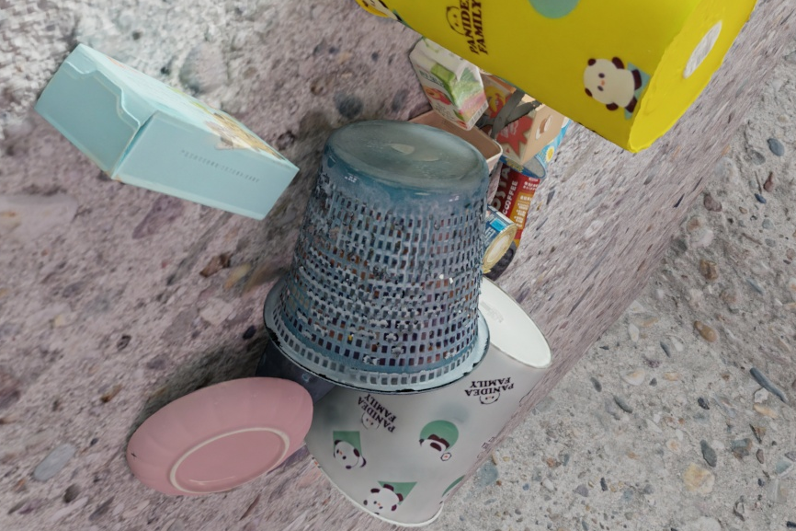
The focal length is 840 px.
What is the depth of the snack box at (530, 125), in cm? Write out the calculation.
Edge pixels: (481, 75), (566, 124)
Actual size ~ 11.3 cm
Size in pixels = sqrt((566 - 481)**2 + (124 - 75)**2) = 98 px
Distance from the camera = focal length * actual size / size in pixels = 840 * 11.3 / 98 = 96.9 cm
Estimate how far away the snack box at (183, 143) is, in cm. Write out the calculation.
Edge pixels: (45, 86), (278, 199)
Actual size ~ 17.1 cm
Size in pixels = sqrt((278 - 45)**2 + (199 - 86)**2) = 259 px
Distance from the camera = focal length * actual size / size in pixels = 840 * 17.1 / 259 = 55.5 cm
